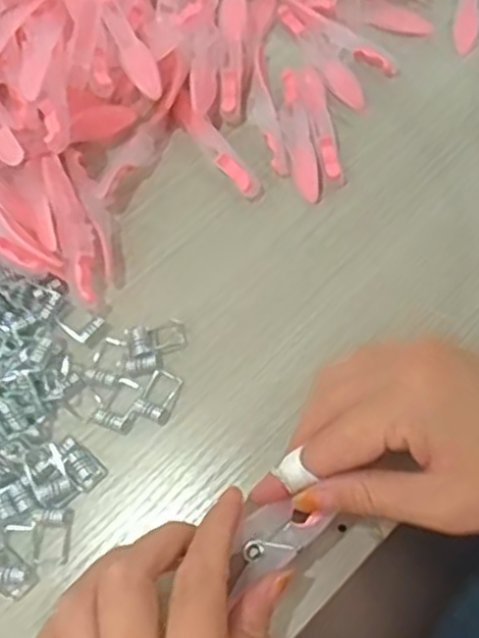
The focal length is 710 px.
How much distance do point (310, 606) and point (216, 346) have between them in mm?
123

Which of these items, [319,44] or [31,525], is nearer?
[31,525]

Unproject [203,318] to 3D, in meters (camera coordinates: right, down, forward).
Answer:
(-0.015, 0.000, 0.345)

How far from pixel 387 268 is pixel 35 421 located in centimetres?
17.5

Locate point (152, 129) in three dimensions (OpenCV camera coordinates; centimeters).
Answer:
(-4.2, -9.7, 37.7)

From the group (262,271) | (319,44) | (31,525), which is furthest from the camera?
(319,44)

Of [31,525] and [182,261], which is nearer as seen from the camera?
[31,525]

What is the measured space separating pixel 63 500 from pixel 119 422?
0.129ft

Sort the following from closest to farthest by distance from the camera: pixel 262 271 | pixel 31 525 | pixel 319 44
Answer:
pixel 31 525
pixel 262 271
pixel 319 44

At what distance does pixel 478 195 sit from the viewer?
1.147 feet

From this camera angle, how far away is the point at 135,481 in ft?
1.04

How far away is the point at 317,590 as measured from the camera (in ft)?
0.95

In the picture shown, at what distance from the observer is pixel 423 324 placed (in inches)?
12.77

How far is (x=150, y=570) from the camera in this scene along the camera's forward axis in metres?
0.26

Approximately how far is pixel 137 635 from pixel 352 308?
0.17m

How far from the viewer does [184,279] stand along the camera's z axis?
0.36 m

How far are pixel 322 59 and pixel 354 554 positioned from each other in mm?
261

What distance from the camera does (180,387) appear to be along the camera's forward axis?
330mm

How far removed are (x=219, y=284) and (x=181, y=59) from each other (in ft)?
0.41

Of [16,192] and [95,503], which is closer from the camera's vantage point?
[95,503]

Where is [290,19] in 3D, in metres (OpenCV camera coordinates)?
(0.031, -0.169, 0.402)

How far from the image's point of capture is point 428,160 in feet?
1.18

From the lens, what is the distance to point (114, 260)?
362 millimetres
